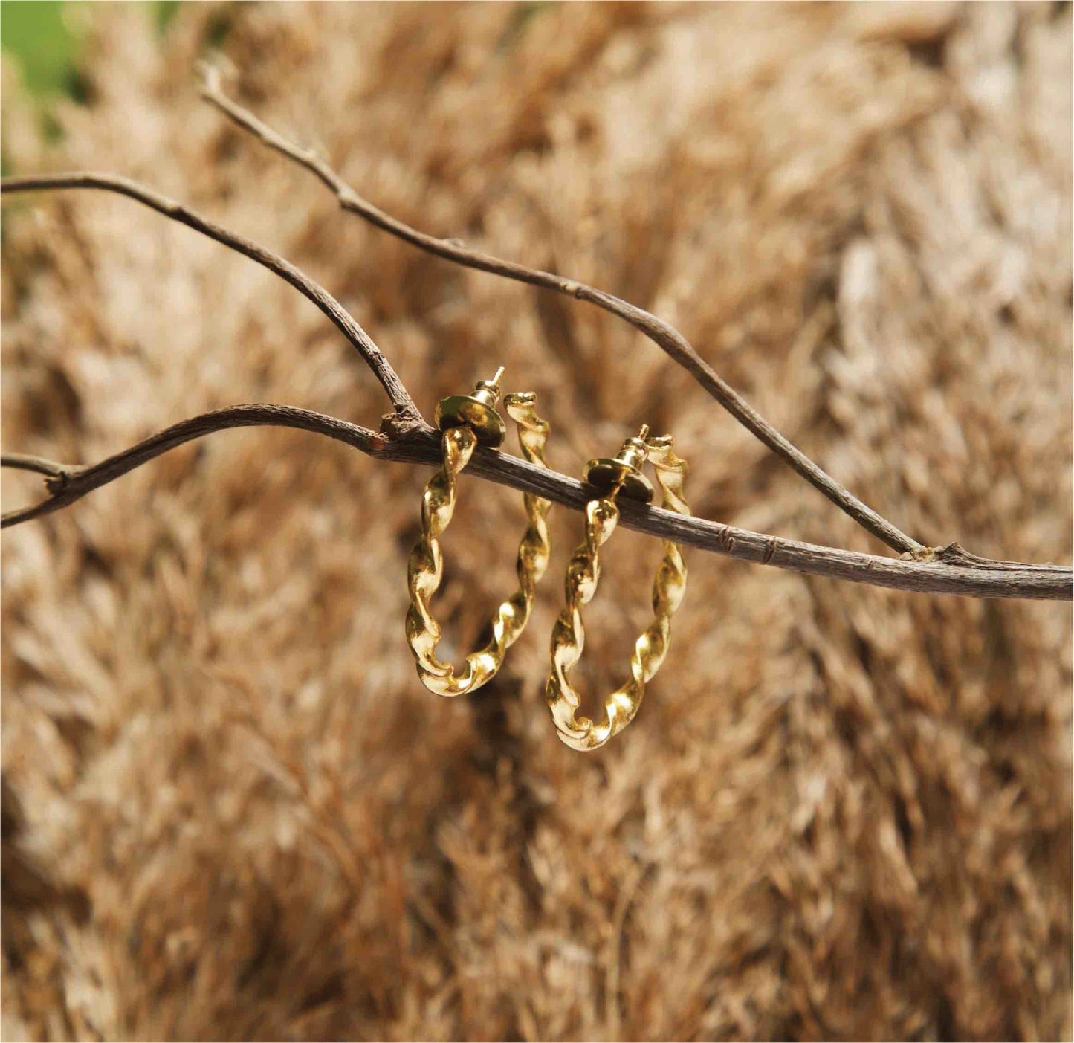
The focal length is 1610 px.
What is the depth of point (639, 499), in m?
0.172
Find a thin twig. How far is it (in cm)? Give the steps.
Position in the image: (571, 289)
Edges: (201, 85), (921, 547)
Size in pixels = √((921 − 201)² + (547 − 85)²) = 855 px
Physical size ≈ 9.8 cm
Depth = focal length × physical size / size in pixels = 1610 × 9.8 / 855 = 18.5 cm
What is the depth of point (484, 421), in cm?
16.7
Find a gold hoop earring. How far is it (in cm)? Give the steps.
Position in the image: (586, 588)
Edges: (583, 748), (648, 430)
Size in pixels = √((648 − 583)² + (748 − 430)²) = 325 px
Physical size ≈ 3.4 cm
Depth = focal length × physical size / size in pixels = 1610 × 3.4 / 325 = 16.8 cm
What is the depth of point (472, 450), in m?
0.166
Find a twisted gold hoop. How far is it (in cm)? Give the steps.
Position in the image: (438, 514)
Edges: (451, 695), (499, 373)
Size in pixels = √((499 − 451)² + (695 − 373)²) = 326 px
Physical size ≈ 3.4 cm
Depth = focal length × physical size / size in pixels = 1610 × 3.4 / 326 = 16.8 cm
